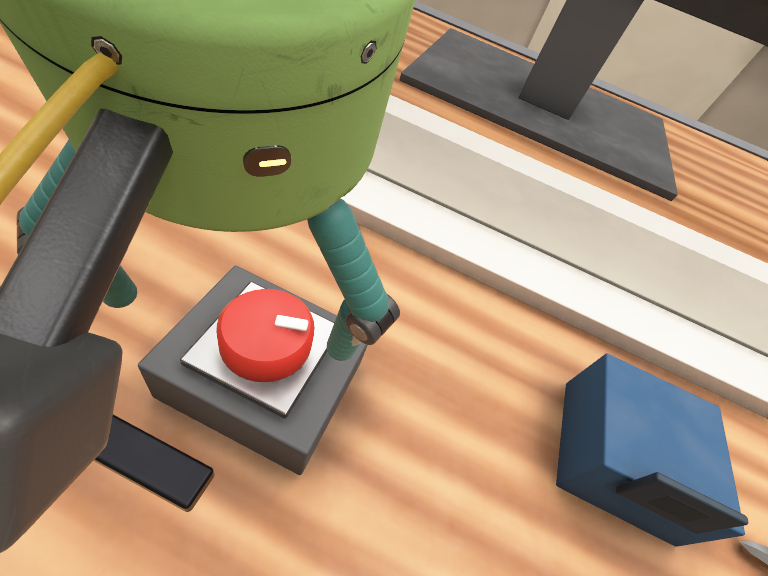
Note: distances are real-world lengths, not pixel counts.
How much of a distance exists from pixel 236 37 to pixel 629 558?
0.390m

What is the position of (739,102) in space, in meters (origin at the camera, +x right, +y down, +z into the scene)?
(2.212, -1.154, 2.509)

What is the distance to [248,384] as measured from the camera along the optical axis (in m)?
0.249

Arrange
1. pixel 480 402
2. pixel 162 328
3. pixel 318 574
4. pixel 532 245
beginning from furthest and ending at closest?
pixel 532 245
pixel 480 402
pixel 162 328
pixel 318 574

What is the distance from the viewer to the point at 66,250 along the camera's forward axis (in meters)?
0.063

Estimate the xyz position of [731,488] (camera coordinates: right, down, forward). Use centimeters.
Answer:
(24.4, 14.1, 28.4)

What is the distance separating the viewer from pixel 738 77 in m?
2.433

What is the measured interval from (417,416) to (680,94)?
10.522 feet

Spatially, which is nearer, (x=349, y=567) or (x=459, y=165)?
(x=349, y=567)

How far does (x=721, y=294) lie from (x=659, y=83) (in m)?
2.811

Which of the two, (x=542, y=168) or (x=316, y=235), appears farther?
(x=542, y=168)

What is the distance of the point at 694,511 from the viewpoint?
0.257 metres

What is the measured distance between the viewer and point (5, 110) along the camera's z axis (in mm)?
427

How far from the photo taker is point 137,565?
0.751 feet

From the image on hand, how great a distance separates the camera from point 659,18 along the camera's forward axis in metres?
2.368

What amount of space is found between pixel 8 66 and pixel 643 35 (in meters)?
3.094

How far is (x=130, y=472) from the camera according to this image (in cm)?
16.8

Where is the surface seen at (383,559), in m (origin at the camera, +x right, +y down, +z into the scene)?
(0.000, 0.174, 0.259)

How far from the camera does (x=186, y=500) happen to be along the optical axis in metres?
0.167

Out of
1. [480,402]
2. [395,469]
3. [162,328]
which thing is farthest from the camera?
[480,402]

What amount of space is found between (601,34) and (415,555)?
0.754m

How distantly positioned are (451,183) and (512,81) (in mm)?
435
